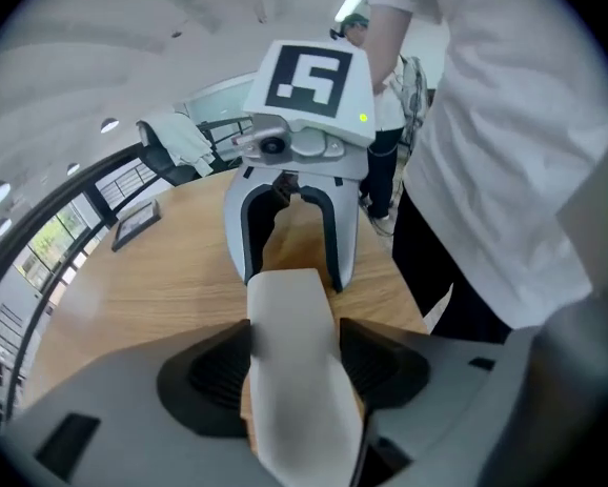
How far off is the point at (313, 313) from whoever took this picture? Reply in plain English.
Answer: Close to 4.0 inches.
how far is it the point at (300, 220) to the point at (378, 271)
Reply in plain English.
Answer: Approximately 5.0 inches.
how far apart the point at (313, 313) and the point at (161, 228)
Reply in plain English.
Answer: My estimate is 14.6 inches.
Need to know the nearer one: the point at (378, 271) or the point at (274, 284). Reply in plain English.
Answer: The point at (274, 284) is closest.
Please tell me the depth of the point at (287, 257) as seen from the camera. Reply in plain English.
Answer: I'd estimate 7.3 inches.
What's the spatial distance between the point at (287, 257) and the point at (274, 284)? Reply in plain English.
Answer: Best guess: 3.0 inches.
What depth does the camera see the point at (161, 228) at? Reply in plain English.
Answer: Close to 10.7 inches.
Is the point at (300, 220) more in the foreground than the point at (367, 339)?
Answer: no
